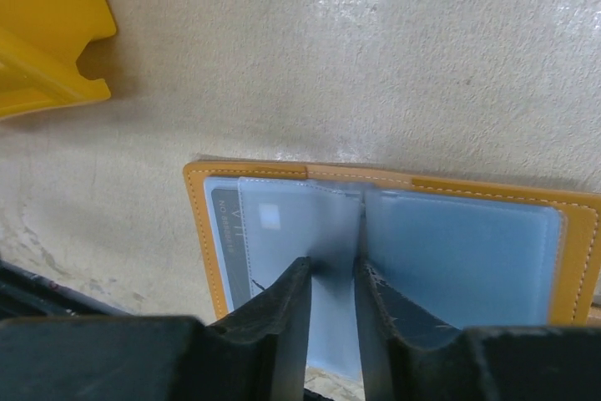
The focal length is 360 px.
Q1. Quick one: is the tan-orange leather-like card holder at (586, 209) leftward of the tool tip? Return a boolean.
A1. False

